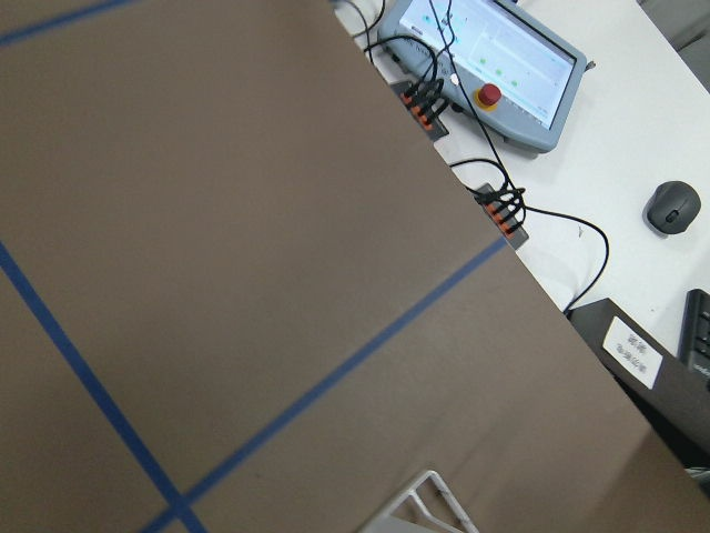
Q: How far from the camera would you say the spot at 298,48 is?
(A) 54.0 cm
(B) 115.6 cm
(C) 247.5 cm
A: A
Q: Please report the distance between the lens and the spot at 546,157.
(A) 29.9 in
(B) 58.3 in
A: A
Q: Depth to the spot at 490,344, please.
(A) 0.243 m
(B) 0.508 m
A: B
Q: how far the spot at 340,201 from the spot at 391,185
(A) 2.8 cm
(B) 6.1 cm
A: B
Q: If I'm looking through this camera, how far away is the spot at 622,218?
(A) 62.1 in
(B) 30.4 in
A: B
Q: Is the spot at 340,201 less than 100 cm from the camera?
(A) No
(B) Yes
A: B
